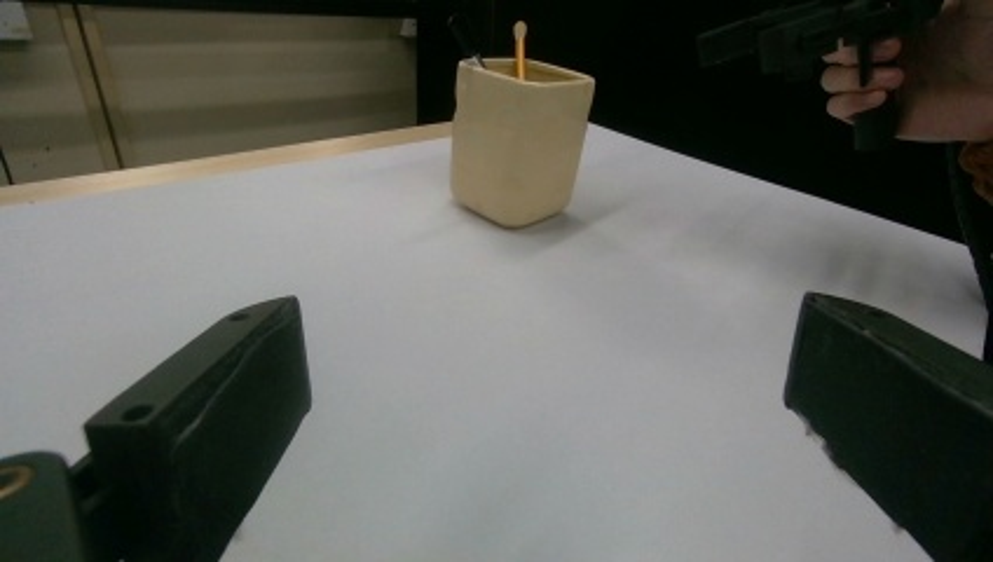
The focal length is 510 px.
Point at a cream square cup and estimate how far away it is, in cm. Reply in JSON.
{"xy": [523, 118], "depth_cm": 34.6}
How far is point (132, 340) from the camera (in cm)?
24.2
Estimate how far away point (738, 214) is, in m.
0.485
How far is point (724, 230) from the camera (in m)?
0.445
